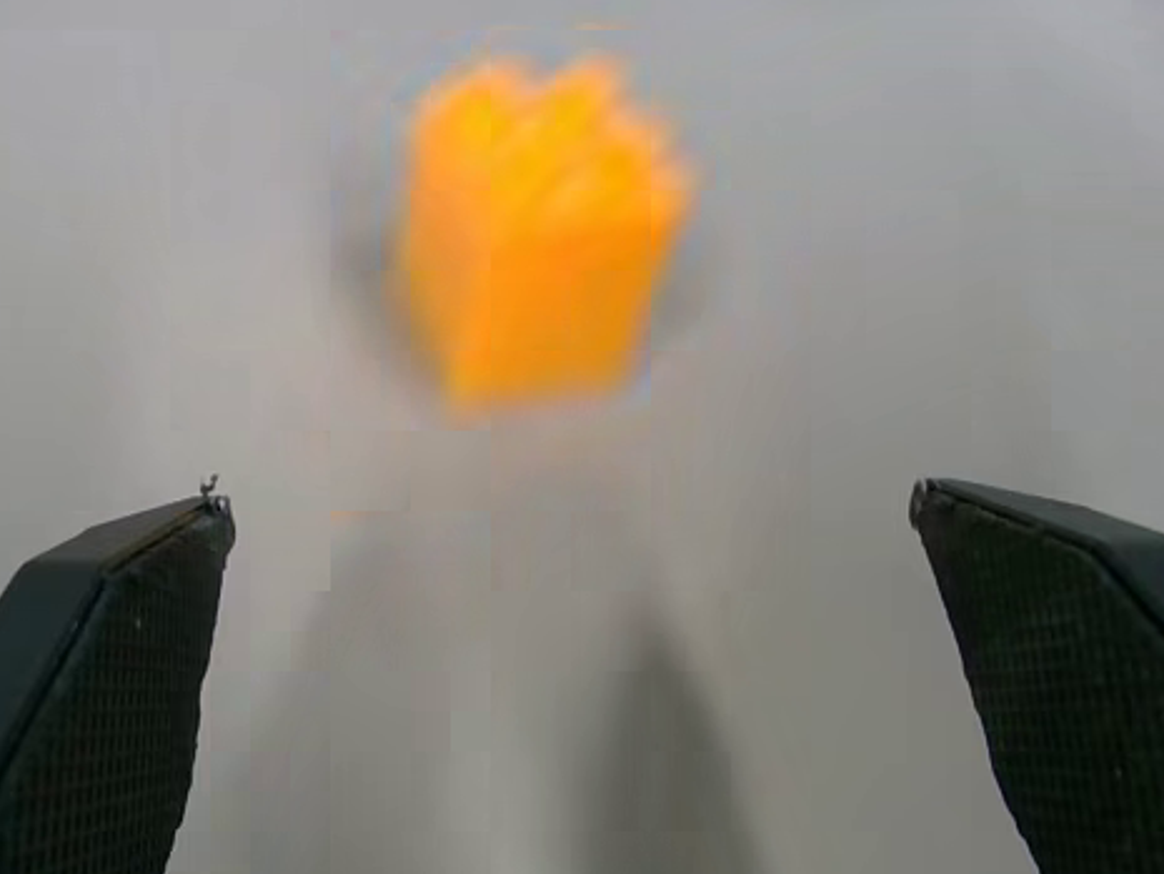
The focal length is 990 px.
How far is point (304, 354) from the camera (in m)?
0.169
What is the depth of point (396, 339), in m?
0.174
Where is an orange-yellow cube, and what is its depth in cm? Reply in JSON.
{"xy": [549, 196], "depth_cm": 13.9}
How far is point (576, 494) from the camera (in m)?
0.161
